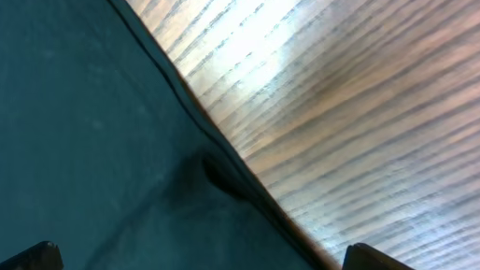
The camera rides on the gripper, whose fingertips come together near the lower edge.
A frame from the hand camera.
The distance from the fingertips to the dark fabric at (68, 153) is 13.5 cm.
